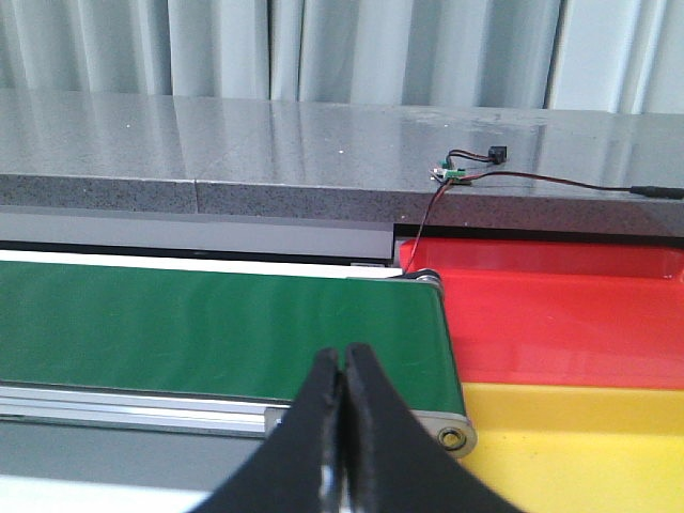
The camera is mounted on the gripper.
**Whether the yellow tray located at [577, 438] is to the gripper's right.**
Yes

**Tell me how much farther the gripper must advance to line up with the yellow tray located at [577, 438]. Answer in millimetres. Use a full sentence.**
Measured along the approach axis, the fingertips are short of the yellow tray located at [577, 438] by 196mm.

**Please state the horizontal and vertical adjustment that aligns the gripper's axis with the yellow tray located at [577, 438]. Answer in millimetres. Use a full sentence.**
Aligning the claw with the yellow tray located at [577, 438] in gripper coordinates takes 159mm to the right and 181mm down.

